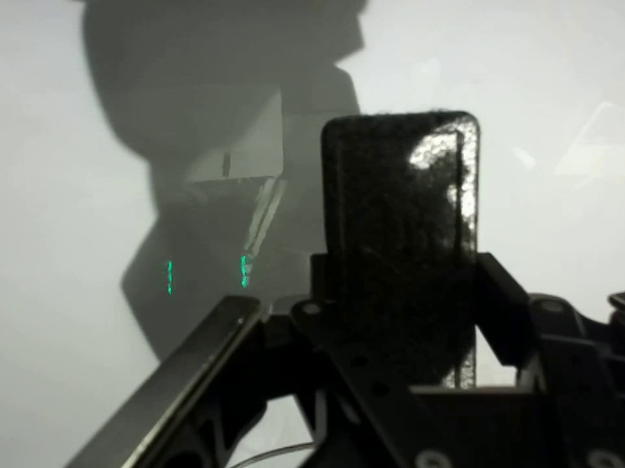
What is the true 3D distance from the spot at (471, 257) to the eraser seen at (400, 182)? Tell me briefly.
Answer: Approximately 3.4cm.
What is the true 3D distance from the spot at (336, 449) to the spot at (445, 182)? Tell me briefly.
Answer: Approximately 10.1cm.
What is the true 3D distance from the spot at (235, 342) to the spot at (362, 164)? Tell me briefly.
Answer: Approximately 7.7cm.
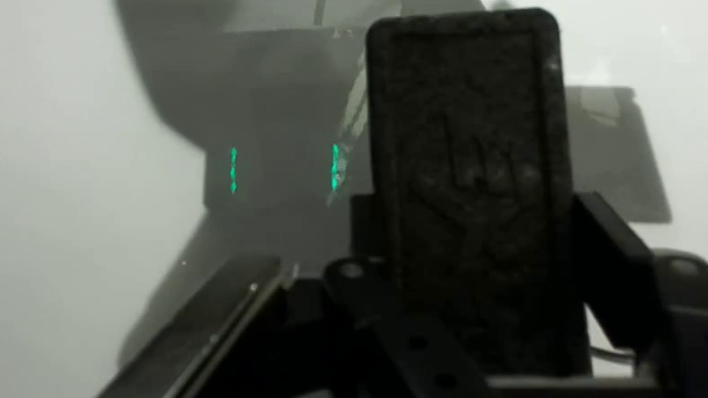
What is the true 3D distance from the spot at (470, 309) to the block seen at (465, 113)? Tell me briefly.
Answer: Approximately 4.5cm.
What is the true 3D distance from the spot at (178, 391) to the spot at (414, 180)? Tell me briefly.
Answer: Approximately 7.6cm.
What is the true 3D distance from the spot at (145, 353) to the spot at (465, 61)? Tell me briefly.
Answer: Approximately 9.6cm.
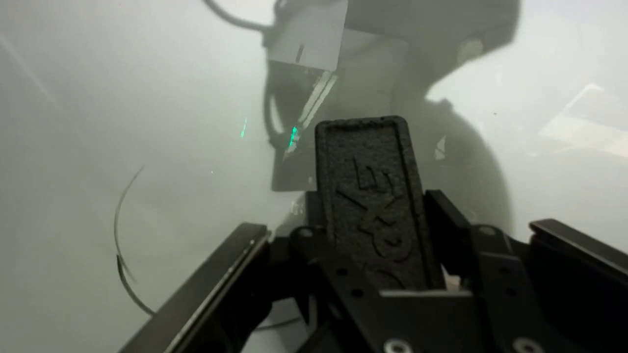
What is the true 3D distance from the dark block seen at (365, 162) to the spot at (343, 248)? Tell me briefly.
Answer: Approximately 4.5cm.
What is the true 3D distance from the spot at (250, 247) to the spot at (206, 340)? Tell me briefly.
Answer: Approximately 3.5cm.
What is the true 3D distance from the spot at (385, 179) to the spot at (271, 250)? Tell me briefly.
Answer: Approximately 7.2cm.
